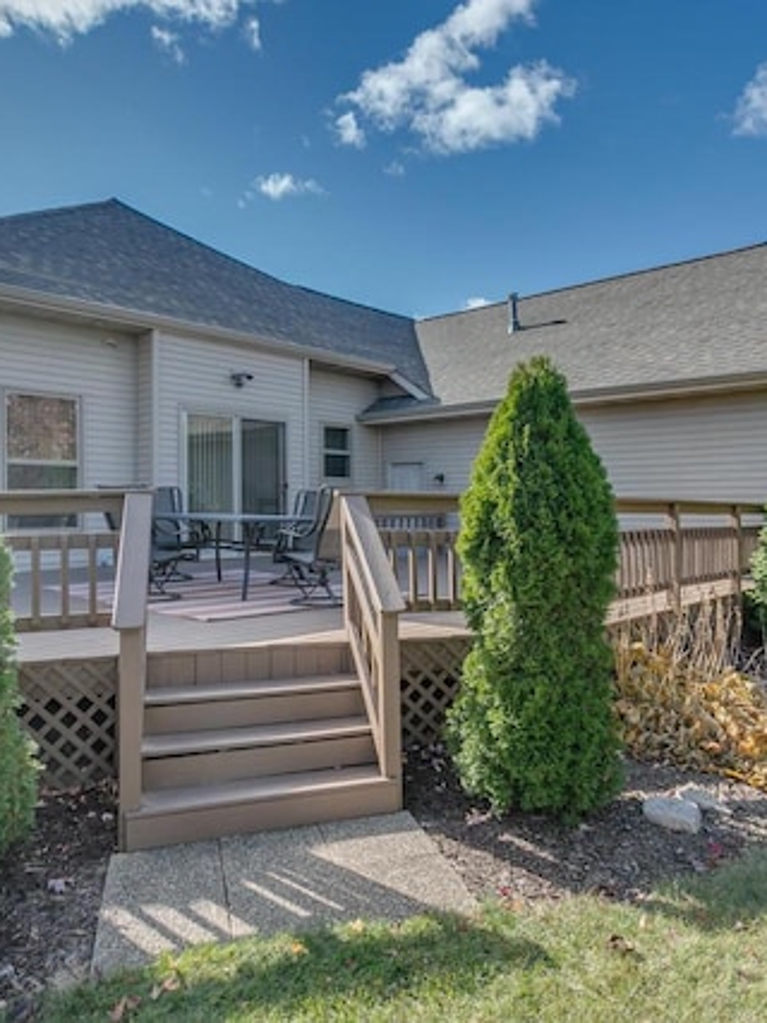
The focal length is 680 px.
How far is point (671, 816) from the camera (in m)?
3.541
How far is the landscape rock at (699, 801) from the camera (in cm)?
379.2
